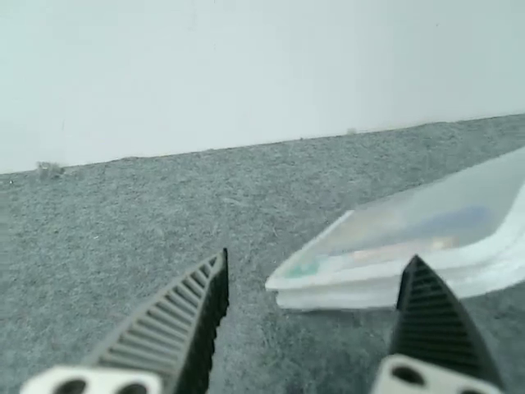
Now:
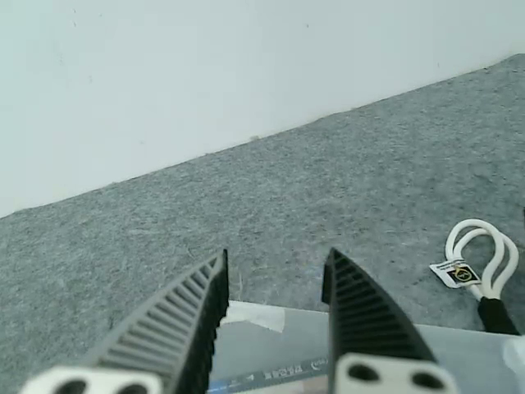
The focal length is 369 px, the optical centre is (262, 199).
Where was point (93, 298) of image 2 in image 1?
[186, 252]
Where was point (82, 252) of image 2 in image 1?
[178, 208]
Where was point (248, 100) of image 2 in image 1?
[353, 93]
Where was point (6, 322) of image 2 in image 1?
[111, 254]
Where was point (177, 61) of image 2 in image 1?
[297, 45]
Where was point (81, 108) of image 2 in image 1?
[200, 76]
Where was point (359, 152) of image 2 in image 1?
[460, 168]
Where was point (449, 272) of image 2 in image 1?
out of view
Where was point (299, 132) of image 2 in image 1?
[398, 134]
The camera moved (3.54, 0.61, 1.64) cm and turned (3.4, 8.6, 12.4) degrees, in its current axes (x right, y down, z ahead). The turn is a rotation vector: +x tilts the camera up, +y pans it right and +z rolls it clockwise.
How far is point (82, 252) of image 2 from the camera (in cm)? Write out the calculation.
Same point in image 1: (178, 208)
Lens distortion: small
With the camera's turn undone = (178, 208) rotated by (-3.4, -8.6, -12.4) degrees = (124, 256)
Parallax in x = 124 − 82 = 42 px
Pixels from centre = 124 − 262 = -138 px
Depth = (focal length × move right − pixels from centre × move ahead) ÷ parallax = (369 × 3.54 − (-138) × 1.64) ÷ 42 = (1306.26 − (-226.32)) ÷ 42 = 1532.58 ÷ 42 = 36.5 cm
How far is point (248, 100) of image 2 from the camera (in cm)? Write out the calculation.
Same point in image 1: (353, 93)
Lens distortion: small
With the camera's turn undone = (353, 93) rotated by (-3.4, -8.6, -12.4) degrees = (274, 108)
Parallax in x = 274 − 248 = 26 px
Pixels from centre = 274 − 262 = 12 px
Depth = (focal length × move right − pixels from centre × move ahead) ÷ parallax = (369 × 3.54 − 12 × 1.64) ÷ 26 = (1306.26 − 19.68) ÷ 26 = 1286.58 ÷ 26 = 49.5 cm
